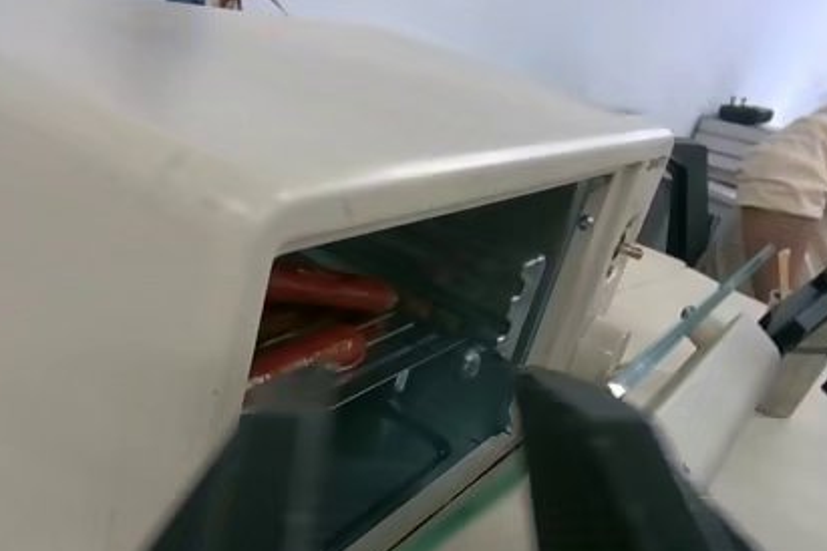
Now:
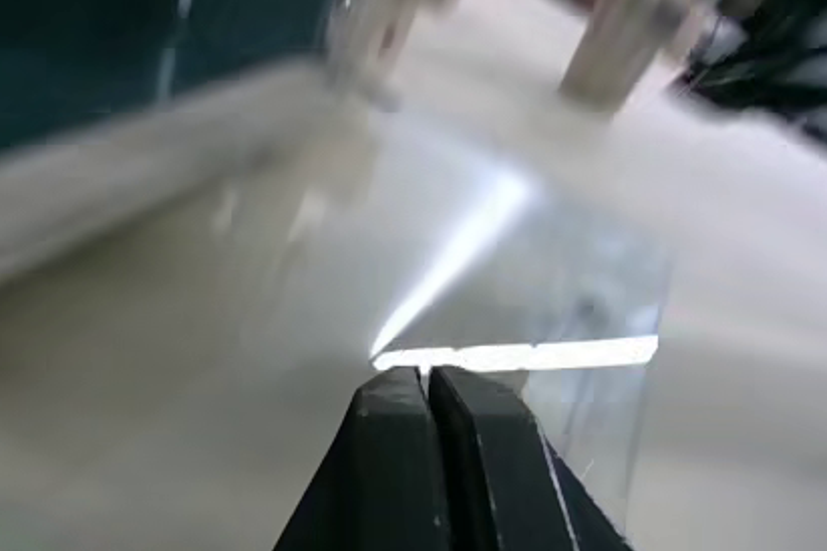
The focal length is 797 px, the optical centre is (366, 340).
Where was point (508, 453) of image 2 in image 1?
on the gripper
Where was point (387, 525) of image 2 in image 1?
on the gripper
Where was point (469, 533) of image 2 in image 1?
on the gripper
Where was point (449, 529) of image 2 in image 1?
on the gripper
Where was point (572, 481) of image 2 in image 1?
on the gripper
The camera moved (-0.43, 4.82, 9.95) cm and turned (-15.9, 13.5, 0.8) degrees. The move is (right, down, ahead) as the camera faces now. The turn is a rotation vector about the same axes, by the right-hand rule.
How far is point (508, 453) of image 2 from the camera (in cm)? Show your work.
Same point in image 1: it moves with the camera, so can't triangulate
Depth by eye ≈ 7.0 cm
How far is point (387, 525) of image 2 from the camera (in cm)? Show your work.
Same point in image 1: it moves with the camera, so can't triangulate
Depth by eye ≈ 6.4 cm
